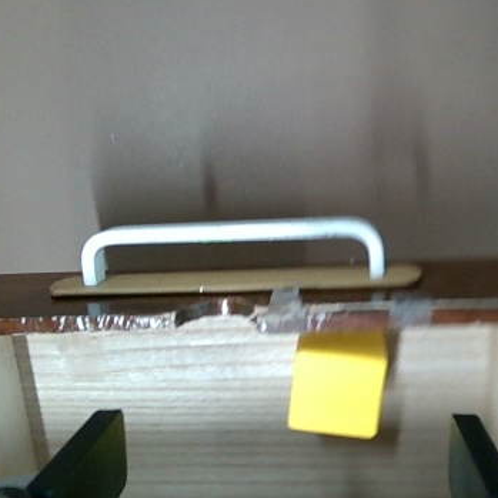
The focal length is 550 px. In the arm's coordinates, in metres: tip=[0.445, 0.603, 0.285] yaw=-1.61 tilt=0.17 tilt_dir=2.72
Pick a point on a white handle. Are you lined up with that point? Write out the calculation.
White handle: pixel (317, 227)
Going straight down, the gripper lands at: (335, 200)
Offset right in the image ≈ -0.003 m
Offset up in the image ≈ 0.021 m, after correcting for the viewing angle (in raw pixels, the point is below the landing spot)
Image right, in the arm's axes = (cos(yaw), sin(yaw)) = (cos(-1.61), sin(-1.61)) = (-0.039, -0.999)
Image up, in the arm's axes = (-sin(yaw), cos(yaw)) = (0.999, -0.039)
Move = offset right × image right + offset up × image up = -0.003 × (-0.039, -0.999) + 0.021 × (0.999, -0.039) = (0.021, 0.002) m
New position = tip + move = (0.445, 0.603) + (0.021, 0.002) = (0.466, 0.605) m
Distance to move = √(0.021² + 0.002²) = 0.021 m
Lined up (within 0.02 m)? 0.021 ≥ 0.02, so no
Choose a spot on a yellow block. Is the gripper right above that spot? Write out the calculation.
Yellow block: pixel (340, 367)
Going straight down, the gripper lands at: (335, 200)
Offset right in the image ≈ 0.009 m
Offset up in the image ≈ -0.056 m
Image right, in the arm's axes = (cos(yaw), sin(yaw)) = (cos(-1.61), sin(-1.61)) = (-0.039, -0.999)
Image up, in the arm's axes = (-sin(yaw), cos(yaw)) = (0.999, -0.039)
Move = offset right × image right + offset up × image up = 0.009 × (-0.039, -0.999) + (-0.056) × (0.999, -0.039) = (-0.056, -0.007) m
New position = tip + move = (0.445, 0.603) + (-0.056, -0.007) = (0.389, 0.596) m
Distance to move = √((-0.056)² + (-0.007)²) = 0.056 m
Lined up (within 0.02 m)? 0.056 ≥ 0.02, so no
